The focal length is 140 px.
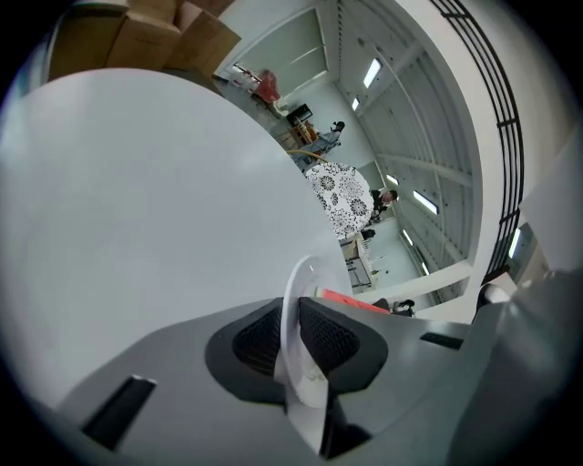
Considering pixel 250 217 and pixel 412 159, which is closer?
pixel 250 217

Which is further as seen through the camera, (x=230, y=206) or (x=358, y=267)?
(x=358, y=267)

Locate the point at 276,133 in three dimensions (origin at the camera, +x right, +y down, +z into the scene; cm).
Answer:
(-41.4, -249.9, 306.0)

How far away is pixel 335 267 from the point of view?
0.242 metres

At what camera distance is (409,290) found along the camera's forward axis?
188.2 centimetres

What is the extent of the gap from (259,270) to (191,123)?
6.77 inches

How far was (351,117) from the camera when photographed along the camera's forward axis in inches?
166.17

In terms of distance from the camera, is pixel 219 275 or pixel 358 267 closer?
pixel 219 275

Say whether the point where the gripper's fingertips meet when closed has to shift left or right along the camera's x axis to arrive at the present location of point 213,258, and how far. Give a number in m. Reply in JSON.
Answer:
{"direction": "left", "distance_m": 0.068}

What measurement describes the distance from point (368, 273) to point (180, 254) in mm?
2251

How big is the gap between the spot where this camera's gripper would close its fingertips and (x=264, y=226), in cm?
8.0

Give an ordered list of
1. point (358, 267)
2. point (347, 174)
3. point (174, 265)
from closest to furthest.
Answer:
point (174, 265), point (347, 174), point (358, 267)

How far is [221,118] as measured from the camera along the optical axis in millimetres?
143

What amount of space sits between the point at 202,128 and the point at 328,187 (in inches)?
24.97

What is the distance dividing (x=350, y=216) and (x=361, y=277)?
177.6 cm

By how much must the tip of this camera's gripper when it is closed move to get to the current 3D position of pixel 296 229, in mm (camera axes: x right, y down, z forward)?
(-3, -55, 83)

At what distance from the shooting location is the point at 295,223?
0.646 feet

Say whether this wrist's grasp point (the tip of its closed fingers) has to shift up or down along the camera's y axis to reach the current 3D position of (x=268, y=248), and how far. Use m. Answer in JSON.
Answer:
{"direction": "up", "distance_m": 0.036}

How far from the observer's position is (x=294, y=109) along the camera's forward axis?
14.101ft

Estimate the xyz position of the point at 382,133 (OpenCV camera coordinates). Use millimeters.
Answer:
(2870, -3155, 3402)

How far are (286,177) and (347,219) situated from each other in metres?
0.502

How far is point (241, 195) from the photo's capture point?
0.137m

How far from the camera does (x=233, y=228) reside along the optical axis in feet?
0.384

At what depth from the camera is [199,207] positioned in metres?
0.098

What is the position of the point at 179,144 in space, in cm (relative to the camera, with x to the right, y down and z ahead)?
(-10.3, -8.0, 9.2)

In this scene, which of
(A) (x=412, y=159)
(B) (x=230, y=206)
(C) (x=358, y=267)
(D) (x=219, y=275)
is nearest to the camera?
(D) (x=219, y=275)

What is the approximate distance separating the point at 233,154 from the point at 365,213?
63.3 centimetres
